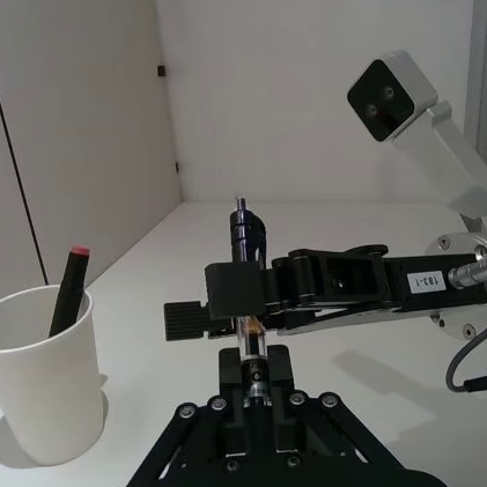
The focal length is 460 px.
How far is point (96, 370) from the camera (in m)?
0.341
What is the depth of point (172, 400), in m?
0.385
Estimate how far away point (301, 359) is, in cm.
42.8
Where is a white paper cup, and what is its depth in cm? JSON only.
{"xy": [43, 379], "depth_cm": 29.8}
